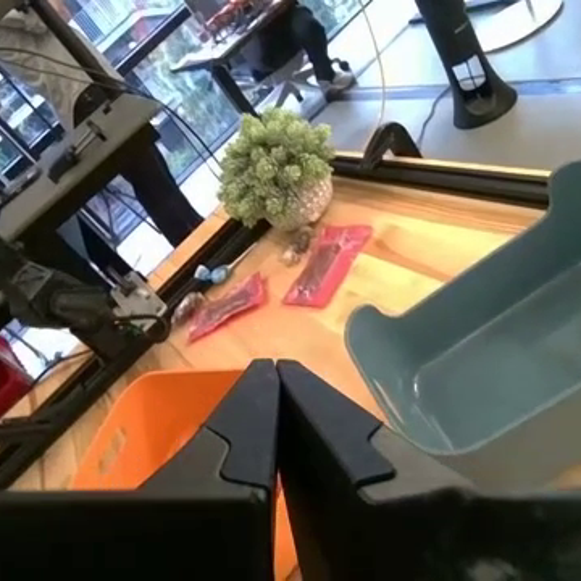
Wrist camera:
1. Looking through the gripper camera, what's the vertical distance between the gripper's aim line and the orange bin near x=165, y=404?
Moving 21.5 cm down aligns it.
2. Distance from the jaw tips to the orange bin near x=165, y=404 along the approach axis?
The orange bin near x=165, y=404 is 32.5 cm ahead.
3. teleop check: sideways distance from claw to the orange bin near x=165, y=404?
Just about 7.3 cm to the left.
